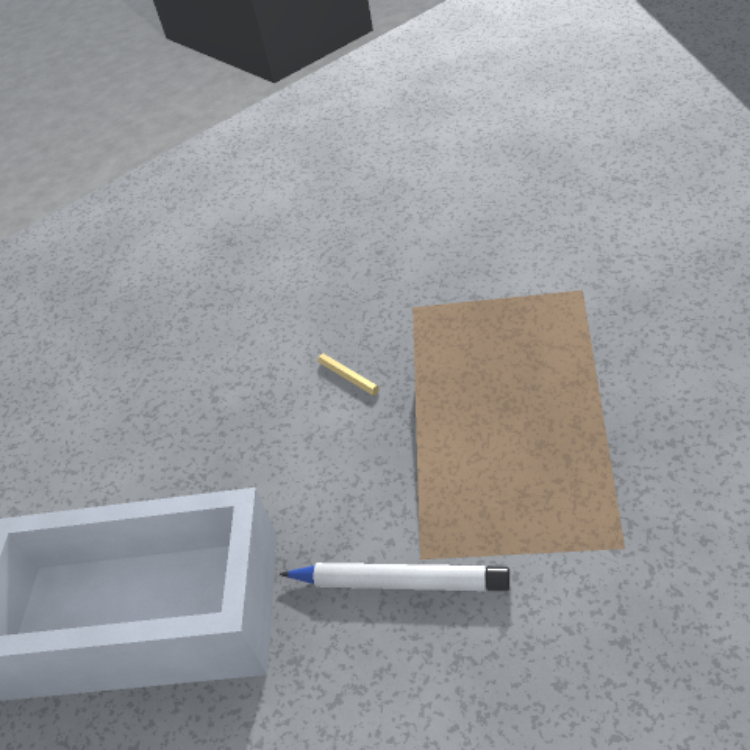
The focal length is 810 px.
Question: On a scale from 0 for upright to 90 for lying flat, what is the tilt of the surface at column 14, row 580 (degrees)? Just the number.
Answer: 0

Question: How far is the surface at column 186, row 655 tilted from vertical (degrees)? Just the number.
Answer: 0

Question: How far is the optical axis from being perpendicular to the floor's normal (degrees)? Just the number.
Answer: 45

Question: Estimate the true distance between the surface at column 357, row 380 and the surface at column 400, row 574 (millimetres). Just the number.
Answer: 126

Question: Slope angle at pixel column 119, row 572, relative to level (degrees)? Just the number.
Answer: 0

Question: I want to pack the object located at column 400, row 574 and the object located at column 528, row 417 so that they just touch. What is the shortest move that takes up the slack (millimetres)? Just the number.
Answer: 8

